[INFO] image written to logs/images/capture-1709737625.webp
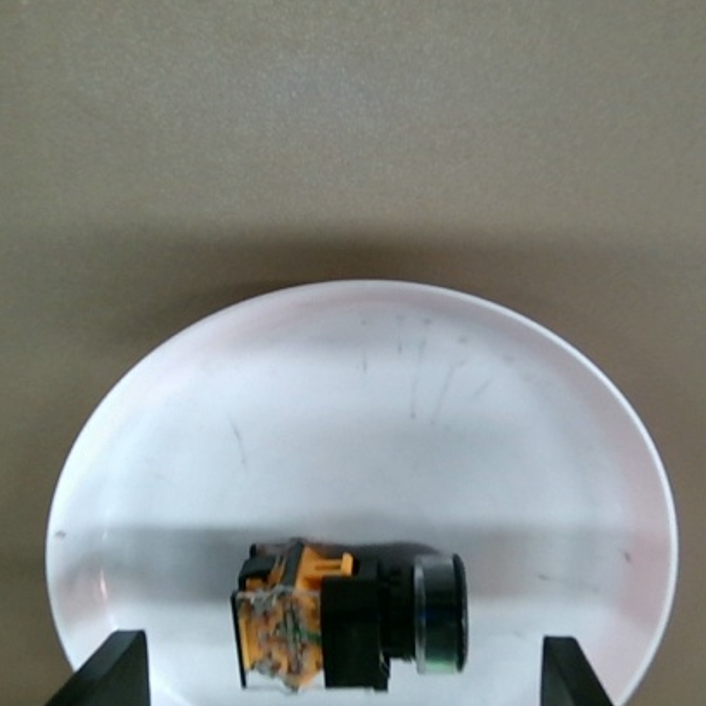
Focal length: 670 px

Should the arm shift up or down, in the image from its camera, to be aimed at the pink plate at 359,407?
up
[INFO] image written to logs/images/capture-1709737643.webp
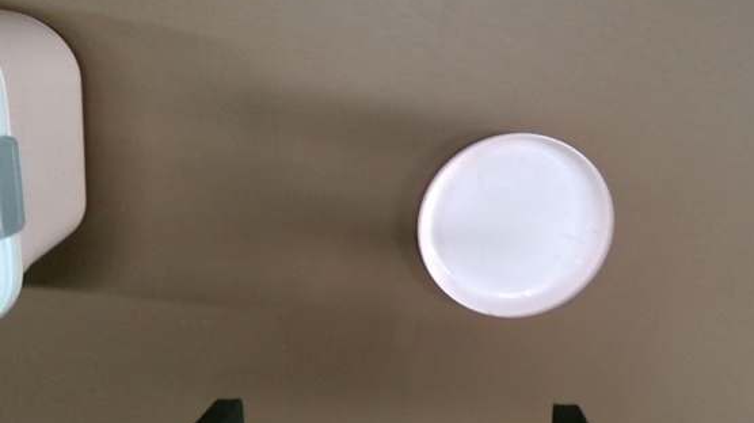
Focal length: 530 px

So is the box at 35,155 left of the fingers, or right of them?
left
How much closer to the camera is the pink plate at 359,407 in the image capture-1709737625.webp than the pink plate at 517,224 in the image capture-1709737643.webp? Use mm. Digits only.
317
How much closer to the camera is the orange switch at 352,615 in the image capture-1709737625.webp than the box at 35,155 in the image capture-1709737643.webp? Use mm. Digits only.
191
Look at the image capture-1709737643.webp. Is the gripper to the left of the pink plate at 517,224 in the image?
Yes
